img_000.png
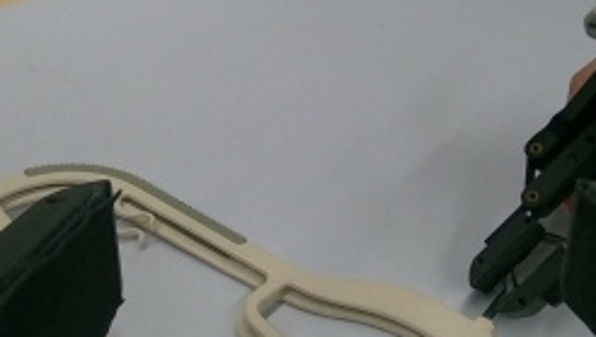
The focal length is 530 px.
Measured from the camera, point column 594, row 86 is 22.8 centimeters away.
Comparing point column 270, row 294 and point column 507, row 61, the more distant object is point column 507, row 61.
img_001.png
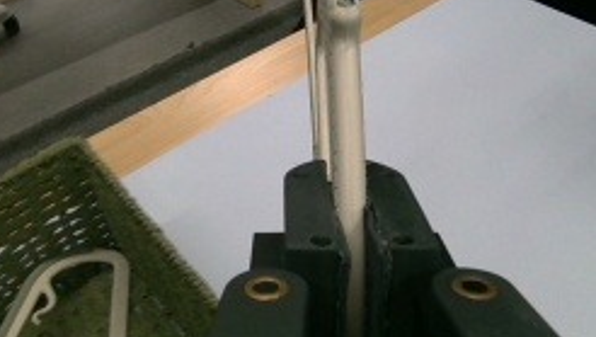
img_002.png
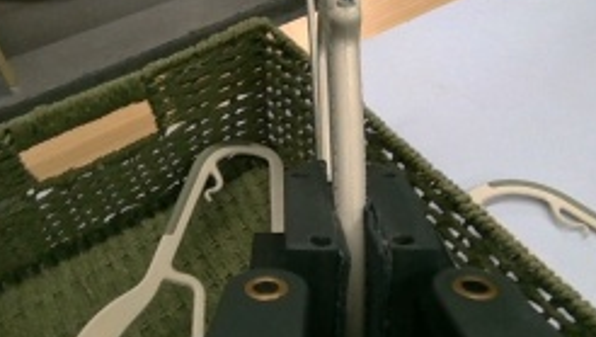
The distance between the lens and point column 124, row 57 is 149.8 centimeters.
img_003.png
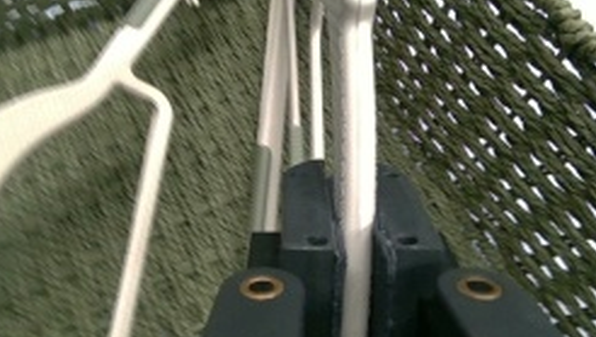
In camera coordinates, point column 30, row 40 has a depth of 27.1 centimeters.
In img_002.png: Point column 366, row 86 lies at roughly 48.8 centimeters from the camera.
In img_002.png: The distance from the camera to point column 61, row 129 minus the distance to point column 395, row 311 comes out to 22.2 centimeters.
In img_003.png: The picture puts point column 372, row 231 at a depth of 8.8 centimeters.
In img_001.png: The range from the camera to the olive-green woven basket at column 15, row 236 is 34.7 centimeters.
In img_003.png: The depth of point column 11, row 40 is 26.8 centimeters.
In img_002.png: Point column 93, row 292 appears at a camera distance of 33.8 centimeters.
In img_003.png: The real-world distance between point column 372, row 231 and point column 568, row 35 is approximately 12.3 centimeters.
